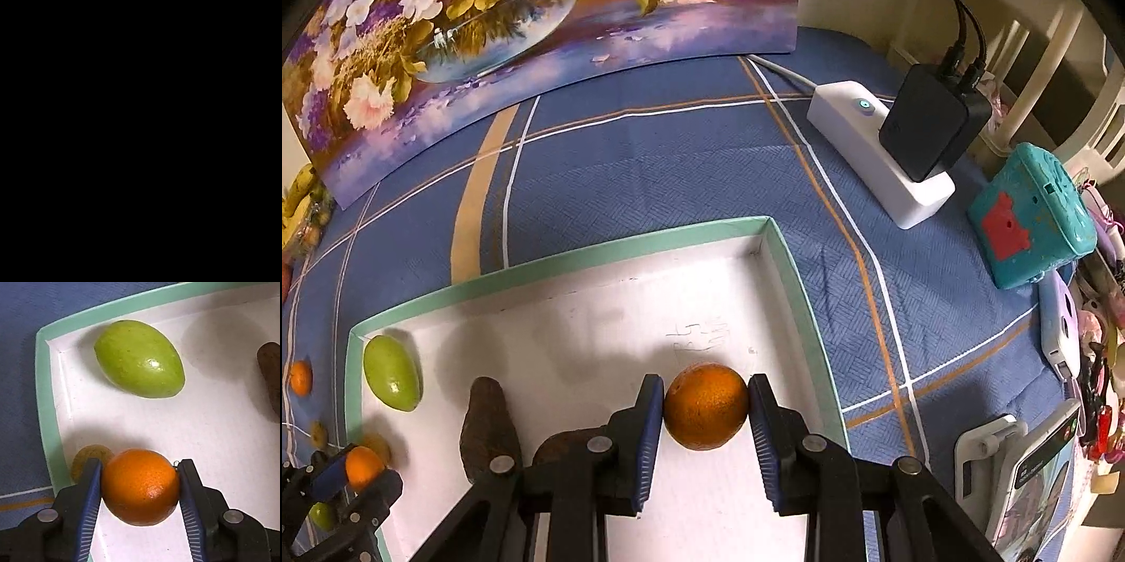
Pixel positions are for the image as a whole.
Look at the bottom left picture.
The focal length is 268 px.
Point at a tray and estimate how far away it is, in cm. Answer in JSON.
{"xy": [88, 317], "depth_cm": 15.2}
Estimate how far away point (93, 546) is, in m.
0.14
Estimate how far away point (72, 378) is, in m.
0.17
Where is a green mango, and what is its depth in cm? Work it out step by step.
Position in the image: (139, 358)
Opposite edges: (100, 334), (182, 388)
Span in the image = √((182 - 100)² + (388 - 334)²) = 98 px
Real span ≈ 5.3 cm
Depth = focal length · real span / span in the image = 268 · 5.3 / 98 = 14.5 cm
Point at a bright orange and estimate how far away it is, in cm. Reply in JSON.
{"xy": [140, 487], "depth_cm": 10.0}
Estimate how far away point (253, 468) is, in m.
0.14
